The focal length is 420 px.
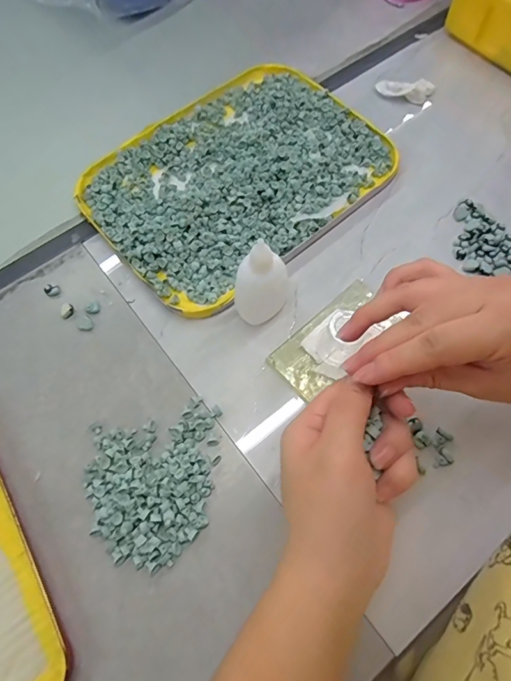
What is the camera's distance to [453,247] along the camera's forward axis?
36.9 centimetres

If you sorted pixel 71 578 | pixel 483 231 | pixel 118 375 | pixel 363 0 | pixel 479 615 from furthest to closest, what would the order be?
1. pixel 363 0
2. pixel 483 231
3. pixel 118 375
4. pixel 71 578
5. pixel 479 615

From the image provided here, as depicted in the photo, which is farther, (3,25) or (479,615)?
(3,25)

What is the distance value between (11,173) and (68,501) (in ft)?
1.90

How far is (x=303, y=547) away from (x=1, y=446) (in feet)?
0.78

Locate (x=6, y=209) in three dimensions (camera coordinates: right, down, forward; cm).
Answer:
(-39.8, -20.9, 66.3)

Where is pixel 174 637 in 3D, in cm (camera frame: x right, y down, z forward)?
(-5.1, 18.6, 26.1)

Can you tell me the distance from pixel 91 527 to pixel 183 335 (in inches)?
6.10

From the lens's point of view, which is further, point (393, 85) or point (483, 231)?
point (393, 85)

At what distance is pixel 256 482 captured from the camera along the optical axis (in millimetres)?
299

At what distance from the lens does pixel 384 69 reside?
1.529ft

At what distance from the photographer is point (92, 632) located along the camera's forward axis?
0.27 m

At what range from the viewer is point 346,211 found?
38.1 cm

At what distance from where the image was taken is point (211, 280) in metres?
0.36

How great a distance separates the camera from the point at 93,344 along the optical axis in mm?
344

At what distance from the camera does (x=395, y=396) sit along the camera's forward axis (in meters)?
0.23

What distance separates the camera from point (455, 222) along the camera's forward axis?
1.249 feet

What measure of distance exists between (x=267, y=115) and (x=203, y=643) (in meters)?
0.45

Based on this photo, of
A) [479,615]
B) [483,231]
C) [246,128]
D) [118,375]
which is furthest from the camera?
[246,128]

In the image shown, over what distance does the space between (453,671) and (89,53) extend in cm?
79.2

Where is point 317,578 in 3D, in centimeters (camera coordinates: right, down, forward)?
(2.9, 11.2, 19.6)

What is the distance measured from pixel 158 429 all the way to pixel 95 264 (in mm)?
167
